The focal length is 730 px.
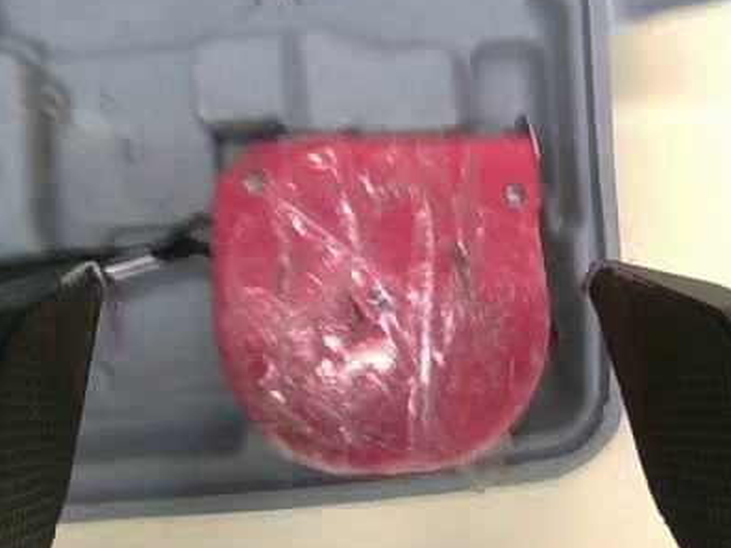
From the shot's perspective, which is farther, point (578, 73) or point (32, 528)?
point (578, 73)

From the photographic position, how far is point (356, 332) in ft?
0.369

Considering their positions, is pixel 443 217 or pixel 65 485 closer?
pixel 65 485

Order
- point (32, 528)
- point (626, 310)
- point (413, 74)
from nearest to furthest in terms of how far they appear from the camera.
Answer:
point (32, 528) → point (626, 310) → point (413, 74)

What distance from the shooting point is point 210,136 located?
5.21 inches

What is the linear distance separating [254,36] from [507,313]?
6.6 cm

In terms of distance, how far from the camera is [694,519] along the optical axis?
3.28 inches

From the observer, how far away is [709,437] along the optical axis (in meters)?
0.080

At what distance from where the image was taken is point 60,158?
0.424 ft

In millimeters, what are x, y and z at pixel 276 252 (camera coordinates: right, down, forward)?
(-14, -3, 112)

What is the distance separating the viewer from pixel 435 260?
115 millimetres

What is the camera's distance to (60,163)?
0.129 meters

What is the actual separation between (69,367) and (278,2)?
0.260 ft

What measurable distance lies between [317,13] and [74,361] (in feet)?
0.257

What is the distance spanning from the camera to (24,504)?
7.0cm

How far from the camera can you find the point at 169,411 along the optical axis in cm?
13.6

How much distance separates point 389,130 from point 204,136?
0.035 meters

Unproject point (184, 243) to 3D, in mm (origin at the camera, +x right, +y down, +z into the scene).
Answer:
(-33, -6, 131)

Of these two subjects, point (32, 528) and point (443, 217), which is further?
point (443, 217)

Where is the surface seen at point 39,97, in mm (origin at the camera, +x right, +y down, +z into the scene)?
(-59, -32, 125)

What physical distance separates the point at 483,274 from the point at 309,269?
0.027 metres

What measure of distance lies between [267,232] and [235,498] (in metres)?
0.049

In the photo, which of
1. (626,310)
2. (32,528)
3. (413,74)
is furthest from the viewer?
(413,74)
